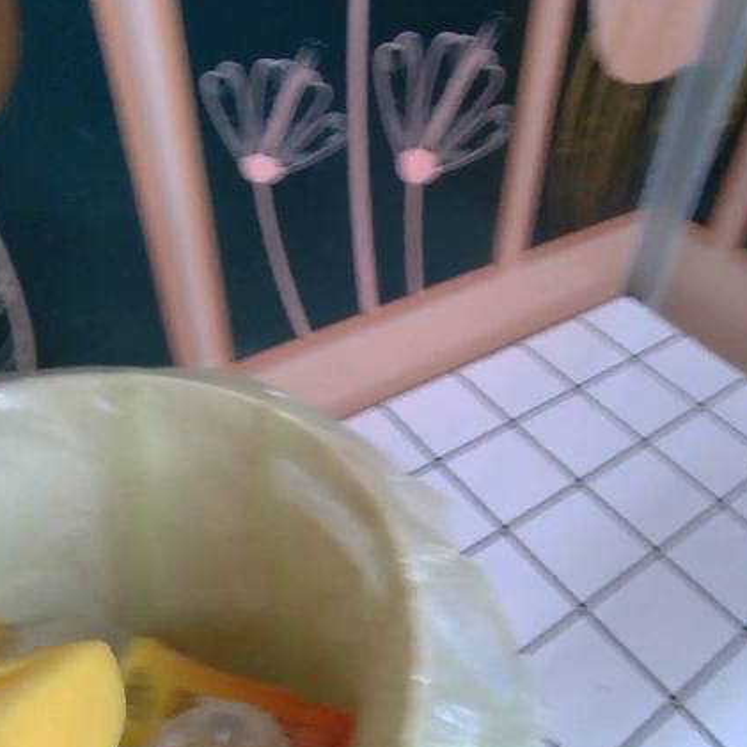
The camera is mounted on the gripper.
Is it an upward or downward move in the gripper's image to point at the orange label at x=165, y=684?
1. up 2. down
2. down
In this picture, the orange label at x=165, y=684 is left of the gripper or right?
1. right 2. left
2. left
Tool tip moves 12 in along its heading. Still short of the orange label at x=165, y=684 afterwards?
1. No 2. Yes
1. No
